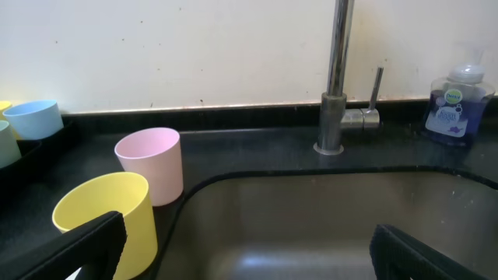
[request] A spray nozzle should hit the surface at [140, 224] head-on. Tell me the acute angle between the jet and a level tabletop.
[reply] 7 degrees
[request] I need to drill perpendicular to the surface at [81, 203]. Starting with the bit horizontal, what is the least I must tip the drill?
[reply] 12 degrees
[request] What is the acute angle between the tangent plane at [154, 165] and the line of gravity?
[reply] 5 degrees
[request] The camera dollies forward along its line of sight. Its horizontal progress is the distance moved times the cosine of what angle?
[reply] 31 degrees
